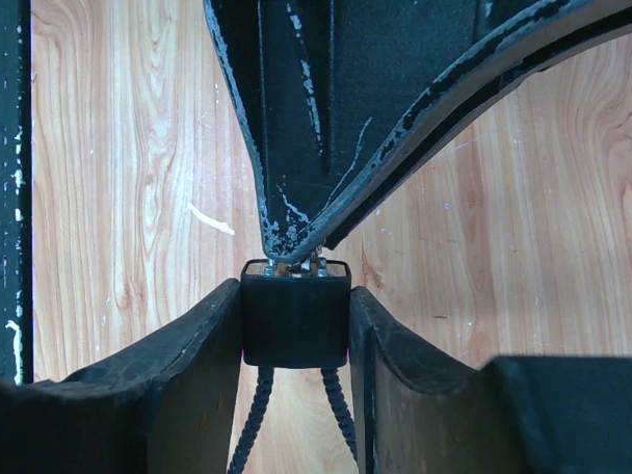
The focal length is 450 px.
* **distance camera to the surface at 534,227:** 26 centimetres
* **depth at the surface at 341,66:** 10 centimetres
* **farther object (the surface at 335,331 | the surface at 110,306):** the surface at 110,306
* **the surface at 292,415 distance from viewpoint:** 25 centimetres
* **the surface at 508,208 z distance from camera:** 26 centimetres
